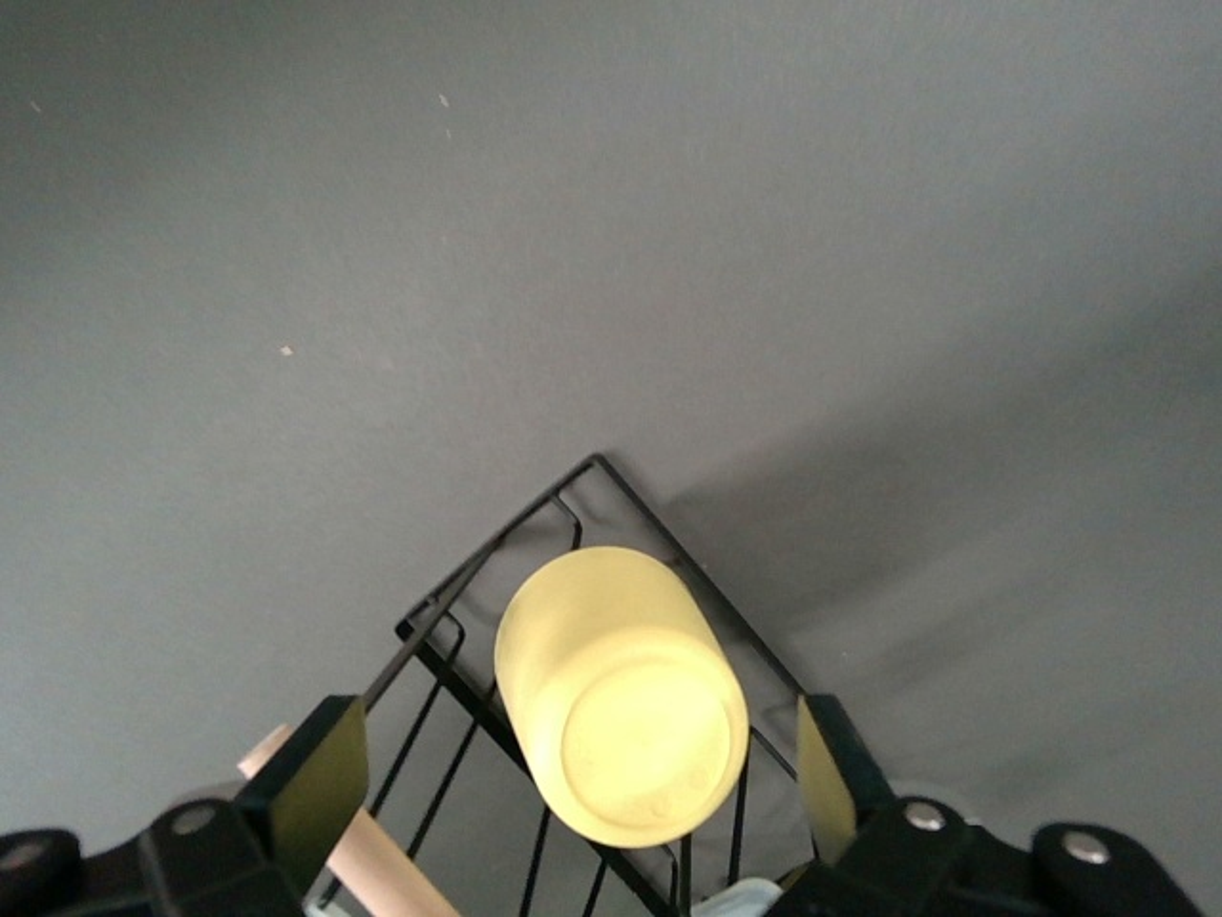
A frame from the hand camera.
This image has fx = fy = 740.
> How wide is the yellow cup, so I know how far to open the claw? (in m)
0.056
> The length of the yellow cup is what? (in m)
0.086
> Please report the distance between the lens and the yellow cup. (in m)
0.177
